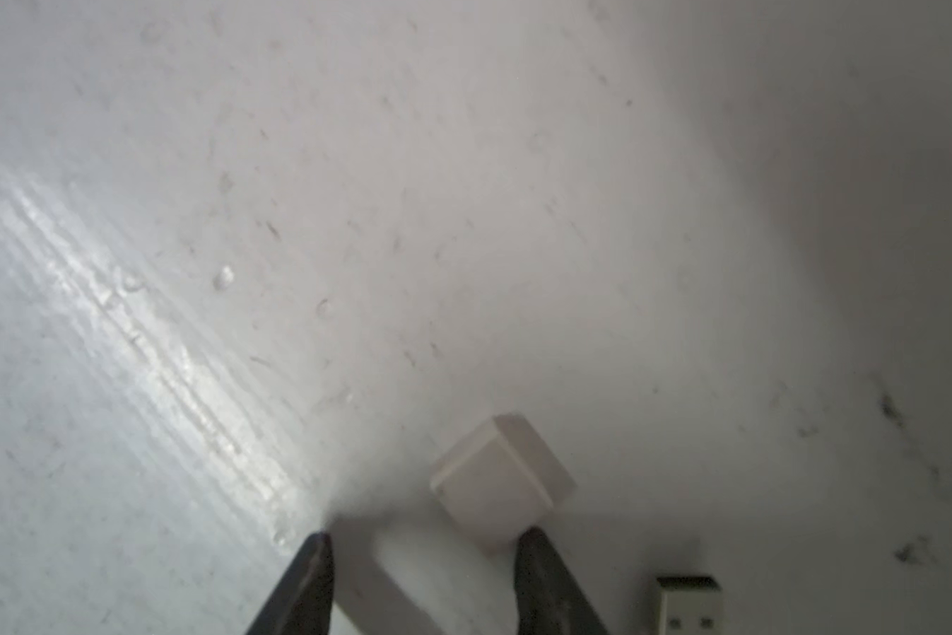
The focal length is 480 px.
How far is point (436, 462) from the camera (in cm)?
9.4
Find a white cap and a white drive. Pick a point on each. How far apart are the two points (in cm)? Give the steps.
White cap: pixel (500, 483), depth ≈ 9.2 cm
White drive: pixel (688, 609), depth ≈ 9.3 cm
Offset across the image ≈ 4.4 cm
Depth offset = 9.3 − 9.2 = 0.1 cm
Straight-line distance = √(offset across the image² + depth offset²) = √(4.4² + 0.1²) = 4.4 cm
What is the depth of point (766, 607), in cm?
9.7
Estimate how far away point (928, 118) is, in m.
0.085
